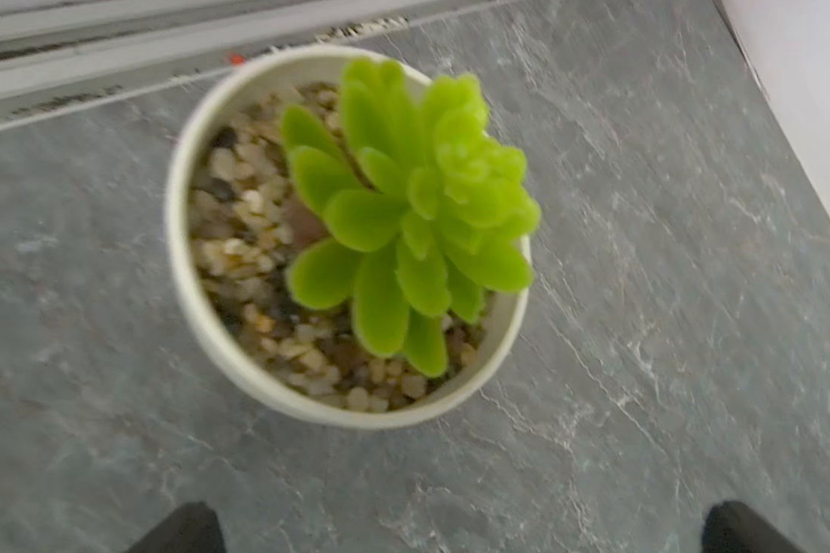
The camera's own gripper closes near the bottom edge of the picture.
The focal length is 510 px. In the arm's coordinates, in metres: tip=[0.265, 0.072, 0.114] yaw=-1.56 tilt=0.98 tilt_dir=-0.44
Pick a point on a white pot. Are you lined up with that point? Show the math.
White pot: pixel (177, 236)
Spot straight below the gripper: (294, 495)
Error right in the picture ≈ -0.053 m
Error up in the picture ≈ 0.051 m
Picture right, in the arm's axes = (cos(yaw), sin(yaw)) = (cos(-1.56), sin(-1.56)) = (0.011, -1.000)
Picture up, in the arm's axes = (-sin(yaw), cos(yaw)) = (1.000, 0.011)
Move = error right * picture right + error up * picture up = -0.053 * (0.011, -1.000) + 0.051 * (1.000, 0.011) = (0.050, 0.054) m
Target = tip + move = (0.265, 0.072) + (0.050, 0.054) = (0.315, 0.126) m
Distance to move = sqrt(0.050^2 + 0.054^2) = 0.074 m
Lined up (within 0.02 m)? 0.074 >= 0.02, so no
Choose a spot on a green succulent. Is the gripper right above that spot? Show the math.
Green succulent: pixel (412, 203)
Spot straight below the gripper: (294, 495)
Error right in the picture ≈ -0.016 m (as if seen from straight overhead; perspective puts the point's pixel right of the landing spot)
Error up in the picture ≈ 0.055 m
Picture right, in the arm's axes = (cos(yaw), sin(yaw)) = (cos(-1.56), sin(-1.56)) = (0.011, -1.000)
Picture up, in the arm's axes = (-sin(yaw), cos(yaw)) = (1.000, 0.011)
Move = error right * picture right + error up * picture up = -0.016 * (0.011, -1.000) + 0.055 * (1.000, 0.011) = (0.055, 0.017) m
Target = tip + move = (0.265, 0.072) + (0.055, 0.017) = (0.320, 0.089) m
Distance to move = sqrt(0.055^2 + 0.017^2) = 0.058 m
Lined up (within 0.02 m)? 0.058 >= 0.02, so no
